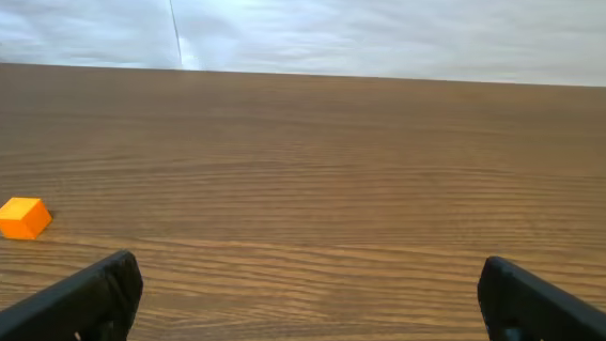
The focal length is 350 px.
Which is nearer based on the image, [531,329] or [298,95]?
[531,329]

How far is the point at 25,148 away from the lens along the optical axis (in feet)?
1.400

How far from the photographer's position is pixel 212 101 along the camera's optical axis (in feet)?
1.758

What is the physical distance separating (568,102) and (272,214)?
549 millimetres

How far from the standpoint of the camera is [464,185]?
0.395 m

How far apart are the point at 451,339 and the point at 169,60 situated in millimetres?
594

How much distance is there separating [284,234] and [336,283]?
6.9cm

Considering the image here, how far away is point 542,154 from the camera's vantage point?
44.9cm

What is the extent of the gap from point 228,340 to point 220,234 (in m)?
0.103

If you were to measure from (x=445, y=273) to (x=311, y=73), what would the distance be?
431 millimetres

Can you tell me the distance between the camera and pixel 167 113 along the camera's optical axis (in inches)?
19.78

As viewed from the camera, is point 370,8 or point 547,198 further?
point 370,8

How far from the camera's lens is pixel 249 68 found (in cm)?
62.4

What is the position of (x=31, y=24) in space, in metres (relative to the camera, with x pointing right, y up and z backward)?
(-0.456, 0.246, -0.588)

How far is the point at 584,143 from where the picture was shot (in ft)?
1.553

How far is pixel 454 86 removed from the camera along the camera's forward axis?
2.003 ft

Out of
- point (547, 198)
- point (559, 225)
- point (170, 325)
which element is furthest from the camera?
point (547, 198)

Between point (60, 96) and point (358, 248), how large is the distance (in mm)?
505

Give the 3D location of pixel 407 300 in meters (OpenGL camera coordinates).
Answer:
(0.084, -0.104, -0.278)

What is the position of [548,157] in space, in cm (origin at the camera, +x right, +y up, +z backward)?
(31.7, 1.6, -44.3)

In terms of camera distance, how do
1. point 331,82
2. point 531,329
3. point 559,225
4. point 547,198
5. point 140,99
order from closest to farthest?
point 531,329 < point 559,225 < point 547,198 < point 140,99 < point 331,82

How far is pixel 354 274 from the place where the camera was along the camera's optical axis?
0.297m
